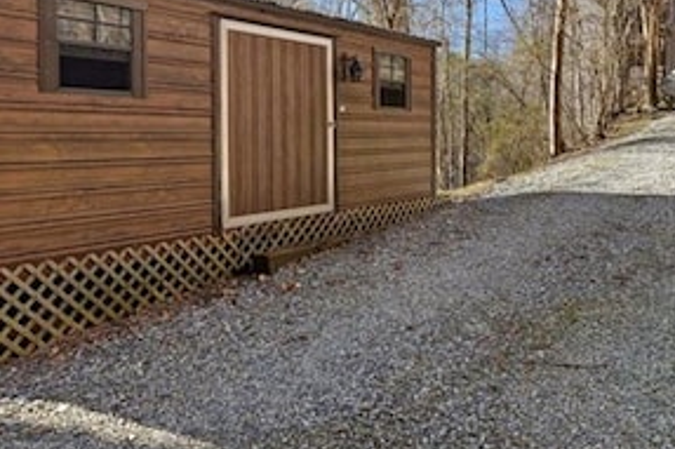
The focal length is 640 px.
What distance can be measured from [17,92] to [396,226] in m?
4.50

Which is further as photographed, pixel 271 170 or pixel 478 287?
pixel 271 170

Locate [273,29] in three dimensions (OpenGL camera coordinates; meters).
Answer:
(-0.58, 1.86, -5.90)

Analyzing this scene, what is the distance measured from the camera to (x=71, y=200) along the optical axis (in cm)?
455

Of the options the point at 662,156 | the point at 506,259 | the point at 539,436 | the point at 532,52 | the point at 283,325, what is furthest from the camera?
the point at 532,52

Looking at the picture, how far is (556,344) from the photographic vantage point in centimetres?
391

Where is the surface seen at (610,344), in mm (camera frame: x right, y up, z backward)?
(1632, -695, -3833)

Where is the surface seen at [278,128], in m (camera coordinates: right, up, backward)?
(-0.54, 0.94, -6.07)

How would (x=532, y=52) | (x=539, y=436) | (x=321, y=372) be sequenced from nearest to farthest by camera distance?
(x=539, y=436)
(x=321, y=372)
(x=532, y=52)

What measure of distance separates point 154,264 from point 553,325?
2998mm

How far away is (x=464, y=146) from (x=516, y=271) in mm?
13158

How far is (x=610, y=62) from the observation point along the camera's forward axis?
51.4ft

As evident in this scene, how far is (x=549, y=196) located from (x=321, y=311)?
4509 millimetres

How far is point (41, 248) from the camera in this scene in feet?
14.5

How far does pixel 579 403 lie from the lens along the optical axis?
319 centimetres

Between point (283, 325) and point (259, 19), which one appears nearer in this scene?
point (283, 325)

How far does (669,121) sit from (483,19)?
651cm

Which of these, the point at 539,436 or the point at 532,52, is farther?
the point at 532,52

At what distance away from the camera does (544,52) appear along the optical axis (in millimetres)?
16581

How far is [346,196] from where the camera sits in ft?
23.0

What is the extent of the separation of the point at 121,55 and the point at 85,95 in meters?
0.44

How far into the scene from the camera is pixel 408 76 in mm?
7817

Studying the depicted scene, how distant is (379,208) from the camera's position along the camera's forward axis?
24.7 feet
